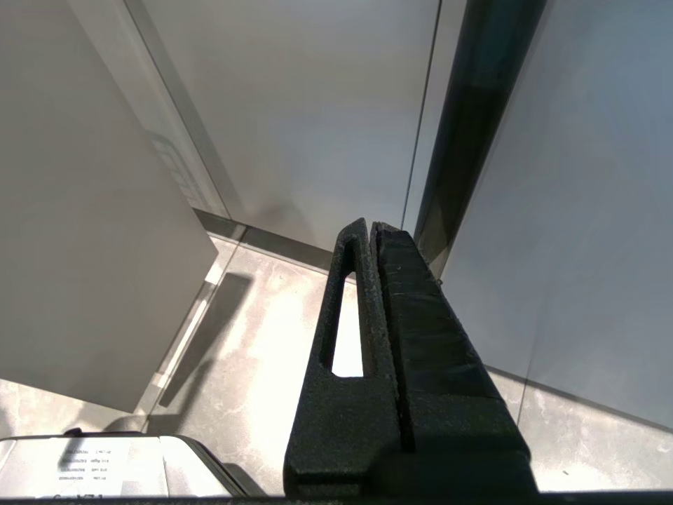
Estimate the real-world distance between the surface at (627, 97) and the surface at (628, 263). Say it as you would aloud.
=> Eight inches
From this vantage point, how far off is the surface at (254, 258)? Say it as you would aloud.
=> Thirty-seven inches
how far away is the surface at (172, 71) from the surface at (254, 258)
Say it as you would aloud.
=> Eighteen inches
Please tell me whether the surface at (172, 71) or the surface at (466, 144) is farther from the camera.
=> The surface at (172, 71)
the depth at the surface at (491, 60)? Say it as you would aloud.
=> Fourteen inches
